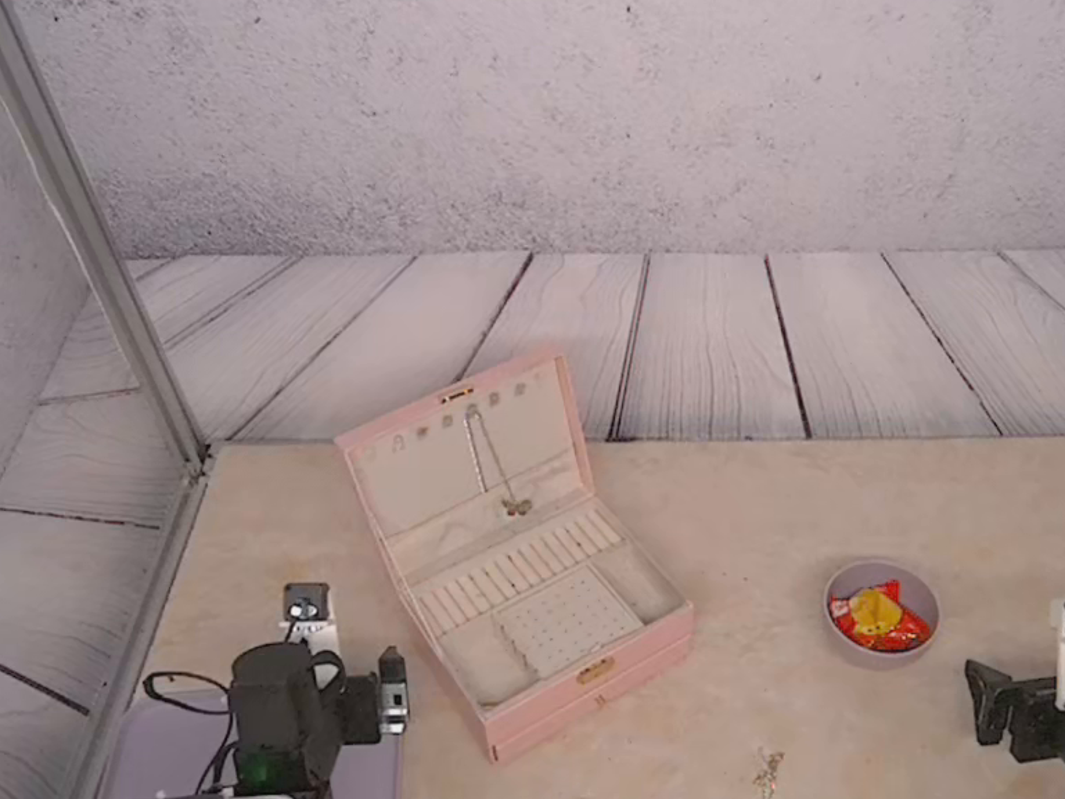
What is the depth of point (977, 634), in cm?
106.4
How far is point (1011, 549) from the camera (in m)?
1.135
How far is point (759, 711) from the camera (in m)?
1.006
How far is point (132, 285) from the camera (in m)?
1.096
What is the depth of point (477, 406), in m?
0.970
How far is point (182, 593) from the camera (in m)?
1.107
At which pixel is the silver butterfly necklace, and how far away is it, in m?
(474, 417), 0.978 m
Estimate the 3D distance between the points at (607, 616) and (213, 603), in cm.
43.2
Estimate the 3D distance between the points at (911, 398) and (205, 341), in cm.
80.3
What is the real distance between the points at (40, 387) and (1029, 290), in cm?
99.3
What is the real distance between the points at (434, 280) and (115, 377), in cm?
36.0
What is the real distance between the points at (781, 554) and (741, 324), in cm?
25.5
